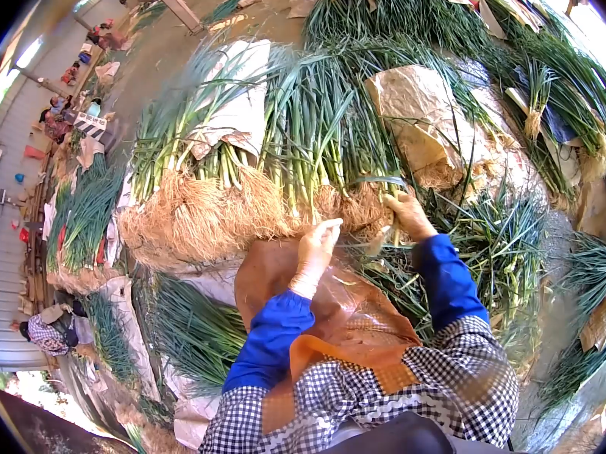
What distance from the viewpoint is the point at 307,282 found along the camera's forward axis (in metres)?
0.437

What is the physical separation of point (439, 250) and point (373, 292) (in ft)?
0.700

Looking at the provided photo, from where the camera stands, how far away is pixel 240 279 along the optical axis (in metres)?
0.652

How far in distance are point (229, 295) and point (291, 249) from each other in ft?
1.777

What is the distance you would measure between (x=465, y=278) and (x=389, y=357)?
23.4 centimetres

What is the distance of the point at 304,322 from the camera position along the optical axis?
0.422 meters

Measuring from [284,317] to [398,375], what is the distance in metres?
0.229

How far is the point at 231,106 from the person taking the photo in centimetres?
49.6

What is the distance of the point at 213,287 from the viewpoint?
0.930 meters

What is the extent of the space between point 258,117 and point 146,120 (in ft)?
1.151

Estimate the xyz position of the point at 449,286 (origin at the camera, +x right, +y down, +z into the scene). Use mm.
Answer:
(285, 117, 379)

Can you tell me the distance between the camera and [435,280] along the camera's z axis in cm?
40.6

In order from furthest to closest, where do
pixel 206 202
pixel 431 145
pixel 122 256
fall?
1. pixel 122 256
2. pixel 431 145
3. pixel 206 202

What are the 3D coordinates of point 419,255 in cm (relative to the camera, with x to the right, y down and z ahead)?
(25.1, 6.0, 45.5)

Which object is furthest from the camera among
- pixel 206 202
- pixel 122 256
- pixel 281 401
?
pixel 122 256

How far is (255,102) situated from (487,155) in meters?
0.728

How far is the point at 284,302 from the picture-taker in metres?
0.423

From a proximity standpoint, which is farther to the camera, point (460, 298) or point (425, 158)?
point (425, 158)

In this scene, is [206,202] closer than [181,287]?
Yes

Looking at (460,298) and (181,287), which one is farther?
(181,287)

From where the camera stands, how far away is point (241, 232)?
535 millimetres

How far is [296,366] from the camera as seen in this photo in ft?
0.956

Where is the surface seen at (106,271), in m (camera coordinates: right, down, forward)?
(-1.447, 0.314, 1.220)
